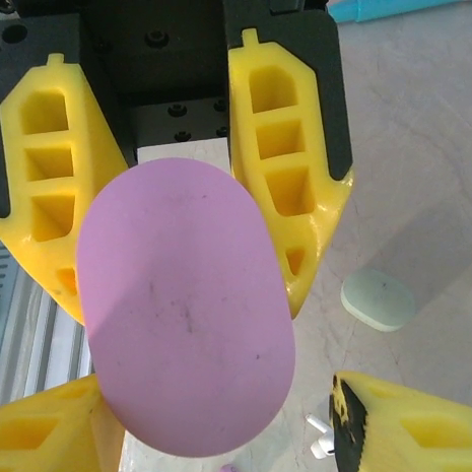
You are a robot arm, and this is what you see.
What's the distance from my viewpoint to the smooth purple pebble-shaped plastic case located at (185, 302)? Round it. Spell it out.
Seven centimetres

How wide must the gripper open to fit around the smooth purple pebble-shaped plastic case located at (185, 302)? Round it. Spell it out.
Four centimetres

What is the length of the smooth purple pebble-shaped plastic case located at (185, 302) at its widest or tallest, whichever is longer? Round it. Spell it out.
Six centimetres

